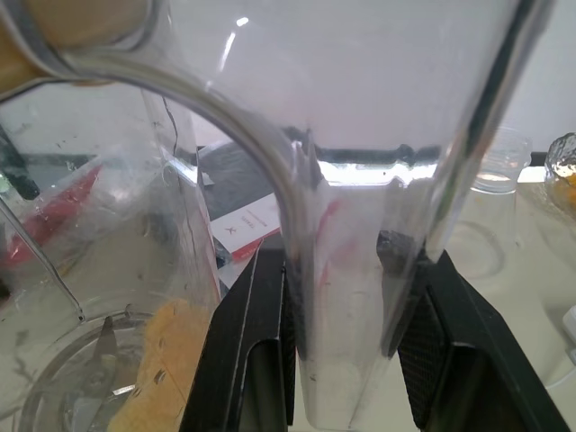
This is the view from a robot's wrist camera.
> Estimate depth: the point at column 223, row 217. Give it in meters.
Around 0.370 meters
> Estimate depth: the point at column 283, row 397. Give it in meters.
Around 0.066 meters
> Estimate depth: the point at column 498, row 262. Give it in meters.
Around 0.386 meters
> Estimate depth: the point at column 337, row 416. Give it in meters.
Around 0.097 meters
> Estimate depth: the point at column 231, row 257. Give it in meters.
Around 0.335 meters
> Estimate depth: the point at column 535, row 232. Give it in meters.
Around 0.412 meters
